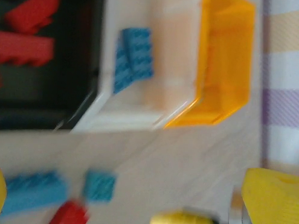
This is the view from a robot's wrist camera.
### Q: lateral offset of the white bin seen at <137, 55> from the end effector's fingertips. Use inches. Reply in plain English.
Should be 0.7 in to the right.

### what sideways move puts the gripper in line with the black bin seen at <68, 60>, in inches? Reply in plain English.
Looks like 2.1 in to the left.

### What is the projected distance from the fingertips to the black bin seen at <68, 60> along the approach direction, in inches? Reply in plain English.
Roughly 6.1 in.

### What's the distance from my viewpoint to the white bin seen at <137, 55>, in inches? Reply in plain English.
Roughly 11.2 in.

